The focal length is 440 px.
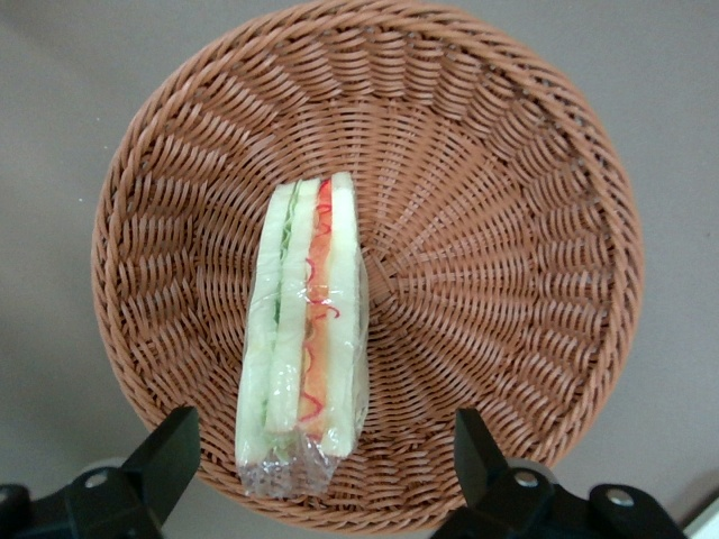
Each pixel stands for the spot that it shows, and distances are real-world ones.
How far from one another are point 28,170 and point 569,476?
420 millimetres

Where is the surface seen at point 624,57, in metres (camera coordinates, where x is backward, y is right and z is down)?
(-0.257, 0.155, -0.129)

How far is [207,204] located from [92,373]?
0.151 metres

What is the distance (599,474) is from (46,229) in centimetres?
41.5

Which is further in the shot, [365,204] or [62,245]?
[62,245]

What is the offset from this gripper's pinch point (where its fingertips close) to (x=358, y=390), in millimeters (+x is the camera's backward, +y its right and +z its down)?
(-34, 11, 0)

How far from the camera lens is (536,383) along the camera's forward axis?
0.261 metres

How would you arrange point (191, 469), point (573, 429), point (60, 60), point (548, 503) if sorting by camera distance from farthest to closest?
point (60, 60) → point (573, 429) → point (191, 469) → point (548, 503)

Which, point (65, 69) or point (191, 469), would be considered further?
point (65, 69)

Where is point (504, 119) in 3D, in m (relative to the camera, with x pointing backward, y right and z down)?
(-0.233, 0.076, -0.084)

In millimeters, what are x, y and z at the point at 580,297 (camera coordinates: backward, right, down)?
(-243, 122, 12)

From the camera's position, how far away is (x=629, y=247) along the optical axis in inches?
8.62

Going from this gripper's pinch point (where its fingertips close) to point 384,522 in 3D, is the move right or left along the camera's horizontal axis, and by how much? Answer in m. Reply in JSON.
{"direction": "right", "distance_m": 0.025}

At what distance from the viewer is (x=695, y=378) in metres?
0.292

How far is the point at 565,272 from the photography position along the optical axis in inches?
9.93

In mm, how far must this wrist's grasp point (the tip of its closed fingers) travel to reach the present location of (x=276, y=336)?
44

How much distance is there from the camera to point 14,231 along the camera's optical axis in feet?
0.941

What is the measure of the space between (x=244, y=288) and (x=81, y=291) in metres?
0.118

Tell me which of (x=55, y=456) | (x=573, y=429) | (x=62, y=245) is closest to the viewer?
(x=573, y=429)

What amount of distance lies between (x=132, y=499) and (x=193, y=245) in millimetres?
197

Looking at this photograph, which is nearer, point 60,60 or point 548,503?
point 548,503

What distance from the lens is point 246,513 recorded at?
0.322m

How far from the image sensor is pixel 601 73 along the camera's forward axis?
0.259 m

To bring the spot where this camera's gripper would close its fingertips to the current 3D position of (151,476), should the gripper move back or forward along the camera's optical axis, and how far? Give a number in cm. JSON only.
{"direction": "back", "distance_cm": 4.9}

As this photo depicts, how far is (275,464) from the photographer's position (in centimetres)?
17.1

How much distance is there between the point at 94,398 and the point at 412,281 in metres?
0.240

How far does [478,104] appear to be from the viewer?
0.235m
